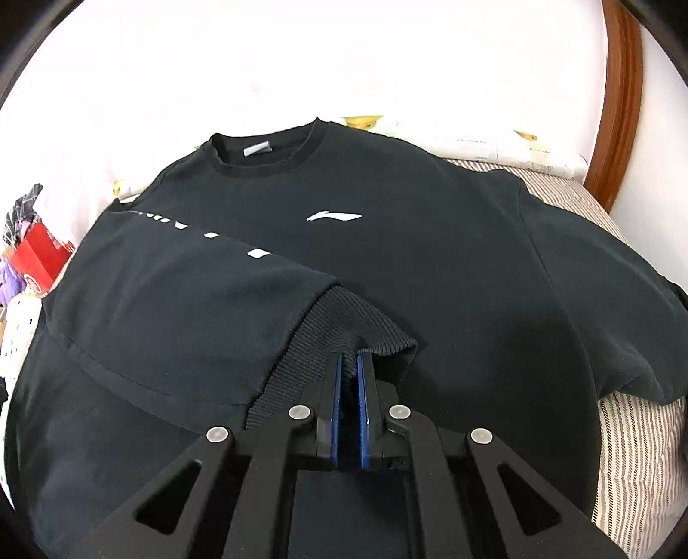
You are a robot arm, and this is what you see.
**Question:** Please determine how far apart the pillow at (495, 146) and the big black sweatshirt at (387, 241) are. (in millimetres) Format: JSON
**Answer:** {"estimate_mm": 284}

**Question:** How far is point (472, 197) from where the picture was taken, in millimetres? Format: JSON
**Answer:** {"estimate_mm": 203}

**Question:** Range to the pillow at (495, 146), in millimetres? Format: JSON
**Answer:** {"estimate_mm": 299}

**Question:** Camera-to-big black sweatshirt at (387, 241) range, in millimetres? Format: JSON
**Answer:** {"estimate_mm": 181}

**Question:** Compute the depth difference, point (271, 179) minus point (480, 397). (in millimetres) Format: JSON
**Answer:** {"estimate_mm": 141}

**Question:** Can you tell if point (396, 449) is more than 50 mm away from the camera? Format: JSON
**Answer:** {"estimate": true}

**Question:** How far off is point (310, 336) from point (506, 188), in millimetres? Format: JSON
**Answer:** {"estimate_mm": 231}

**Question:** how far is point (396, 449) from point (342, 80) in real life
(in millimetres) Format: JSON
**Answer:** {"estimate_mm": 416}

